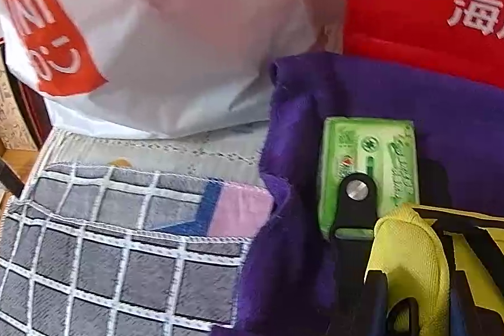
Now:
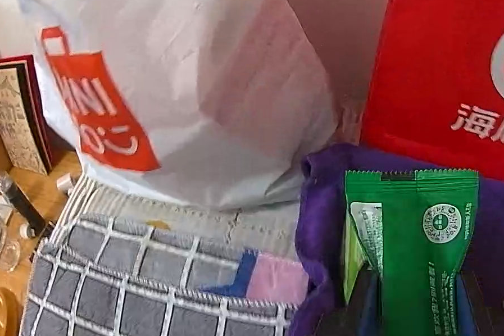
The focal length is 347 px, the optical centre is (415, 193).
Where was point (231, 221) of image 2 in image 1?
[196, 151]
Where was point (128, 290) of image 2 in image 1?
[86, 238]
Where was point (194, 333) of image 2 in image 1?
[150, 280]
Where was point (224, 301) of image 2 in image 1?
[183, 241]
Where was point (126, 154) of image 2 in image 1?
[70, 73]
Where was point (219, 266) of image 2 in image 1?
[179, 201]
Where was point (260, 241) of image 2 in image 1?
[227, 170]
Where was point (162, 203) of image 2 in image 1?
[126, 140]
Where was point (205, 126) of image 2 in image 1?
[140, 13]
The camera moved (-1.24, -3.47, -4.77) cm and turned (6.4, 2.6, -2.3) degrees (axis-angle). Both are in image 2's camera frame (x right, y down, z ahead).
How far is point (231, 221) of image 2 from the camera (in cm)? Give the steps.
Match in image 1: (196, 151)
Lens distortion: too large to triangulate
Depth ≈ 24.3 cm
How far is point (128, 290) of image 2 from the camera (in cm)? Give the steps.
Match in image 1: (86, 238)
Lens distortion: too large to triangulate
Depth ≈ 18.2 cm
